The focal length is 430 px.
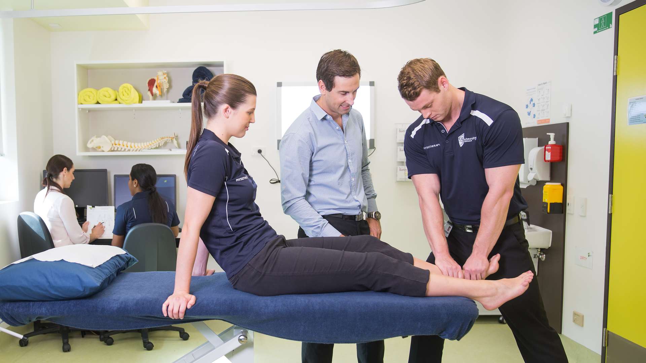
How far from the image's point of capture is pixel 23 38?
300cm

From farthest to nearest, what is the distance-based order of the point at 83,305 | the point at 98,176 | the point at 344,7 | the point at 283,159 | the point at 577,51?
1. the point at 98,176
2. the point at 577,51
3. the point at 344,7
4. the point at 283,159
5. the point at 83,305

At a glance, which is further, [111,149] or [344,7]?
[111,149]

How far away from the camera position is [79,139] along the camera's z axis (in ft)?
10.6

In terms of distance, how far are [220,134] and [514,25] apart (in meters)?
2.73

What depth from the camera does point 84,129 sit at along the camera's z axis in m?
3.33

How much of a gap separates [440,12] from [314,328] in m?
2.90

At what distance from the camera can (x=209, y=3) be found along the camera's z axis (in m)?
3.37

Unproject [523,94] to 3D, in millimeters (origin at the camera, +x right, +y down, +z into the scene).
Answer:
(1443, -625, 3098)

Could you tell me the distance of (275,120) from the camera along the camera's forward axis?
337 centimetres

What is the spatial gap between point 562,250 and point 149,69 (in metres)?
3.20

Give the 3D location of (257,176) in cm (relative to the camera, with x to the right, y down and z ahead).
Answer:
(-52, -4, 339)

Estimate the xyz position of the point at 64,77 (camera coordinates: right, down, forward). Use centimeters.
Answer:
(-202, -81, 336)

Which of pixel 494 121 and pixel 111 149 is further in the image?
pixel 111 149

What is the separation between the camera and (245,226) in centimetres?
140

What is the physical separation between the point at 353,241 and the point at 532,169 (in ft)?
5.50

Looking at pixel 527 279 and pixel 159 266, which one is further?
pixel 159 266

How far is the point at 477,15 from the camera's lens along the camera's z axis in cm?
338

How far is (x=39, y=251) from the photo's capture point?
8.49 ft

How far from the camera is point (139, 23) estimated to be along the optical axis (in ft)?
10.5

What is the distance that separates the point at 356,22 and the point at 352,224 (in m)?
2.14

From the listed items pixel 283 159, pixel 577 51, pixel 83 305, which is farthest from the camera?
pixel 577 51

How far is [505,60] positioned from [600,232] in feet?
5.27
